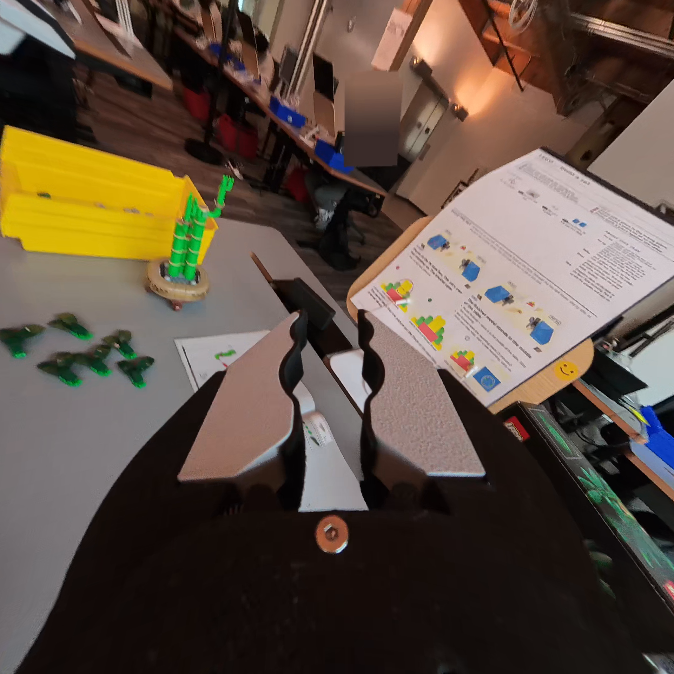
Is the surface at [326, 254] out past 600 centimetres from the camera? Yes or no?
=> no
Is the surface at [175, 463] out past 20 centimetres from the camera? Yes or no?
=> no
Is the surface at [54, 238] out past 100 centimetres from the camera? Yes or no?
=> no
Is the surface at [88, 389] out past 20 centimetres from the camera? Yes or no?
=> yes
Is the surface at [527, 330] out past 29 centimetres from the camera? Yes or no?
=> yes
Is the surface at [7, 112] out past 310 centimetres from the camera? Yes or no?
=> no
